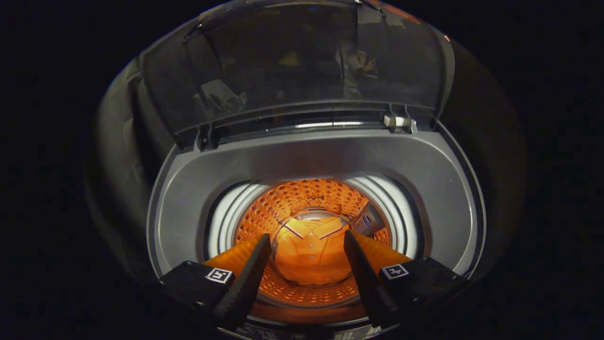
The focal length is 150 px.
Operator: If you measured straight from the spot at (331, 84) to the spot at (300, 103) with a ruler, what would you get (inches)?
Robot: 1.6
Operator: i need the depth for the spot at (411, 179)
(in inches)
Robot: 6.3
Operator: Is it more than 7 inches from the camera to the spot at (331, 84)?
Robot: No
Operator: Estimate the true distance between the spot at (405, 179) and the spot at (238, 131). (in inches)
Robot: 8.7
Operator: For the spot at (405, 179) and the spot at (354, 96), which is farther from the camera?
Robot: spot at (405, 179)
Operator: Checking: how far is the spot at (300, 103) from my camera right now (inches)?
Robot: 5.6
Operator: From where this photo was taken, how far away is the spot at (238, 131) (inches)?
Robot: 6.4
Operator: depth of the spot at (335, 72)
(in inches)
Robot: 4.5
